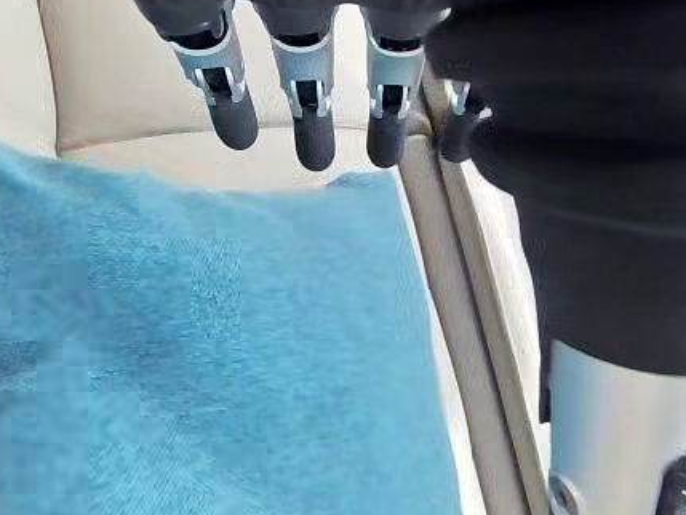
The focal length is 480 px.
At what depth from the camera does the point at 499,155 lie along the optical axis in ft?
0.196

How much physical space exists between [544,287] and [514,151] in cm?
2.0

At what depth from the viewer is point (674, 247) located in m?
0.048

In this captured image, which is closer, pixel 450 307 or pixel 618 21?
pixel 618 21

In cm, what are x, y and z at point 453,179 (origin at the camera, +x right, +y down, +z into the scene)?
(10.1, -7.1, 43.3)

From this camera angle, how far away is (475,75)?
5.8cm

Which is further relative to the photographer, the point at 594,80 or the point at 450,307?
the point at 450,307

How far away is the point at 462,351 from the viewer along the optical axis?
1.342 feet

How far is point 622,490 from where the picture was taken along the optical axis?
0.064 m

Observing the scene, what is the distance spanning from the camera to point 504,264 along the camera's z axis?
0.434m

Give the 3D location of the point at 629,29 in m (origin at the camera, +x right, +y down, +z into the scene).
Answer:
(0.027, -0.022, 0.042)

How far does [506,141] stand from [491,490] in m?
0.409

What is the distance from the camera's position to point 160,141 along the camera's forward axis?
39.3cm

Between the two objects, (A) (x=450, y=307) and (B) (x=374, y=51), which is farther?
(A) (x=450, y=307)

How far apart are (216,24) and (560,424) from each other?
0.364 ft

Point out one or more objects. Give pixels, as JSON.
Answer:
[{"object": "cushion", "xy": [157, 375]}]

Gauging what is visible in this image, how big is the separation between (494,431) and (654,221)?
399 millimetres

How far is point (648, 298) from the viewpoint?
0.170 feet
